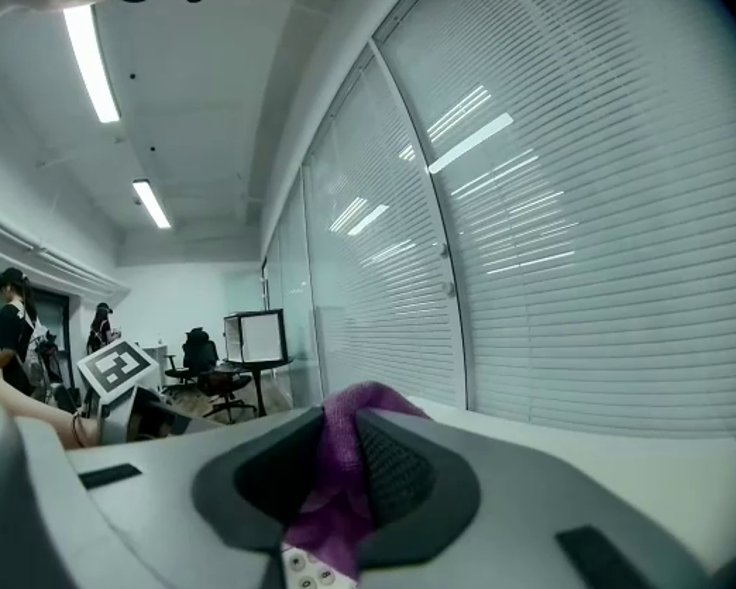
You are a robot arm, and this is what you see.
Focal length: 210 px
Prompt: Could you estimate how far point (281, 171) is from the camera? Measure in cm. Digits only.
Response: 226

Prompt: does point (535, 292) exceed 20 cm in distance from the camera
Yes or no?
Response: yes

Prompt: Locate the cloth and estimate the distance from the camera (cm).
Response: (346, 422), 9 cm

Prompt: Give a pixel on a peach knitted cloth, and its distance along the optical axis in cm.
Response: not in frame

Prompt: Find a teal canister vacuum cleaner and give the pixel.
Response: can't see any teal canister vacuum cleaner

